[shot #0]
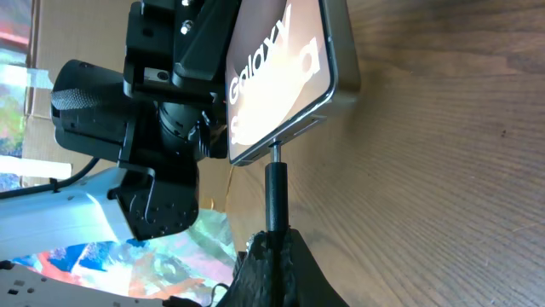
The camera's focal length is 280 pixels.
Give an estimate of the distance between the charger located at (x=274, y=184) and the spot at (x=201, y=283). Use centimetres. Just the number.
107.0
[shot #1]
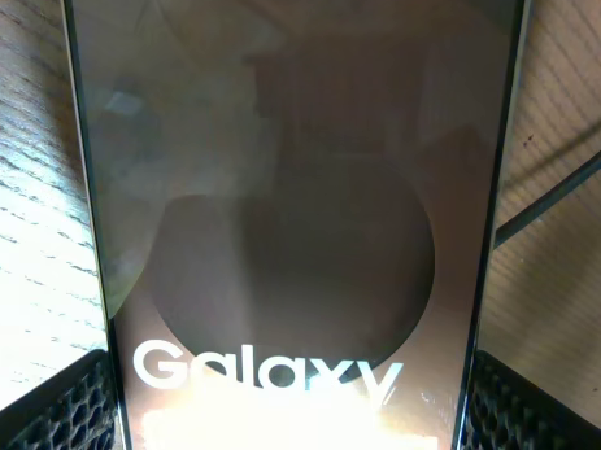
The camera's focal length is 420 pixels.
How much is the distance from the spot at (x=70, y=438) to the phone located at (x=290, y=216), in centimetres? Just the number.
6.0
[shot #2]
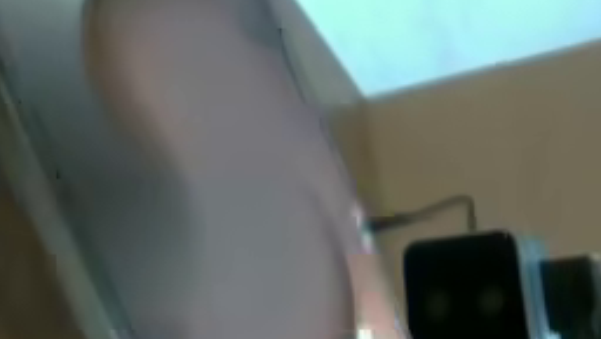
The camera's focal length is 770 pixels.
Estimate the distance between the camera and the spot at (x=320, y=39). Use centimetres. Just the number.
90.4
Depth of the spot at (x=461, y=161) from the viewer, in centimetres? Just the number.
104.1
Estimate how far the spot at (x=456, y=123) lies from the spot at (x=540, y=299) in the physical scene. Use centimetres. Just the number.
82.9
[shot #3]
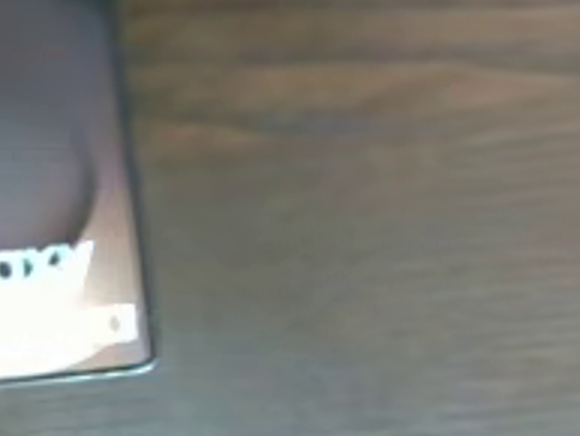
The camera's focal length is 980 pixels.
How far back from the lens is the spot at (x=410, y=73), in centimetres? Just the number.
28.4
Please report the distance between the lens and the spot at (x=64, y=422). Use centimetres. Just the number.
27.1
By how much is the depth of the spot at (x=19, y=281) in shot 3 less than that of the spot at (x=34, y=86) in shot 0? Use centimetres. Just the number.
50.6
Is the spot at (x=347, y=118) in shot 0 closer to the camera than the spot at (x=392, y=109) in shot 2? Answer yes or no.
Yes.
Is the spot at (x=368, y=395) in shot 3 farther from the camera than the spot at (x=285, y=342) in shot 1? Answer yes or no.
Yes.
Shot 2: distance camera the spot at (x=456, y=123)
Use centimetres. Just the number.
105.8
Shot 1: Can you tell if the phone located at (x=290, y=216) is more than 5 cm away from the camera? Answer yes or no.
Yes.
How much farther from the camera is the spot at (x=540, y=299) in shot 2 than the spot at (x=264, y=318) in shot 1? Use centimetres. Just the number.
16.2
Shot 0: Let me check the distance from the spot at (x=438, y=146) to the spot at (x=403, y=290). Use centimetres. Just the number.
11.3
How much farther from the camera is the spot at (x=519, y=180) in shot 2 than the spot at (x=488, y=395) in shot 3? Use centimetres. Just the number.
72.7
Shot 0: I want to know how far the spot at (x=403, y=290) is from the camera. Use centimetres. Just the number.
21.0
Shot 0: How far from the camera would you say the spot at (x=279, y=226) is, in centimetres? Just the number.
8.9
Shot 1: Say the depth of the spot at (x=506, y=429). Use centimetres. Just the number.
8.4
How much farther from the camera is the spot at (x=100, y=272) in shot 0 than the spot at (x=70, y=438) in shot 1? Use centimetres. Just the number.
84.3
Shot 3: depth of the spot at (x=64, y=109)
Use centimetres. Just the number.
26.7
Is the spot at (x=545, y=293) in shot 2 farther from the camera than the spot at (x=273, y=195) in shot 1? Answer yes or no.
Yes.
